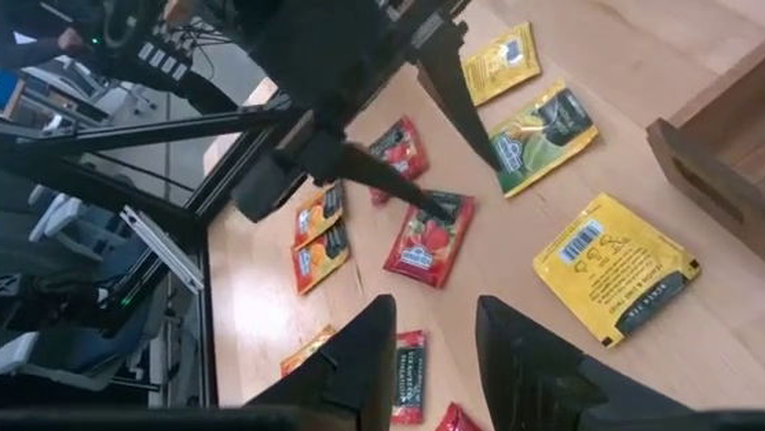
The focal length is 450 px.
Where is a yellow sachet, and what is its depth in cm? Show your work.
Position in the image: (615, 269)
Opposite edges: (574, 222), (657, 310)
Apparent size = sqrt((657 - 574)^2 + (310 - 222)^2) = 121 px
Physical size ≈ 7.2 cm
Distance from the camera = focal length * physical size / apparent size = 450 * 7.2 / 121 = 26.8 cm
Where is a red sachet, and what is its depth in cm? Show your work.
Position in the image: (429, 238)
Opposite edges: (413, 277), (447, 193)
Apparent size = sqrt((447 - 413)^2 + (277 - 193)^2) = 91 px
Physical size ≈ 7.4 cm
Distance from the camera = focal length * physical size / apparent size = 450 * 7.4 / 91 = 36.6 cm
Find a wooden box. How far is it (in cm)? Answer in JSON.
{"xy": [747, 145], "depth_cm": 22.9}
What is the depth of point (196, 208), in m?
0.676
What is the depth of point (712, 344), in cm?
21.6
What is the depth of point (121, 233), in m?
2.072
